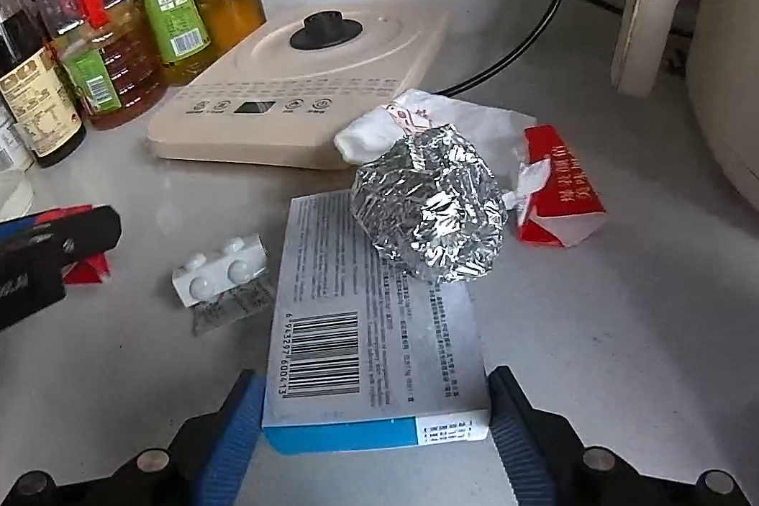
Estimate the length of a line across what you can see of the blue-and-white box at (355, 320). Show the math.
Actual size ≈ 6.2 cm
Edges: (272, 326), (474, 312)
Size in the image = sqrt((474 - 272)^2 + (326 - 312)^2) = 202 px
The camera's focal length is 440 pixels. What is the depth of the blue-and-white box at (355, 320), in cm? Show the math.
Depth = focal length * actual size / size in the image = 440 * 6.2 / 202 = 13.5 cm
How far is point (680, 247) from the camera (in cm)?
17.2
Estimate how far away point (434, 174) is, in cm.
11.7
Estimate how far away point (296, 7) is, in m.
0.368
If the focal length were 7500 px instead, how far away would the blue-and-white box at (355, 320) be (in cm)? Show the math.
Depth = focal length * actual size / size in the image = 7500 * 6.2 / 202 = 230.2 cm
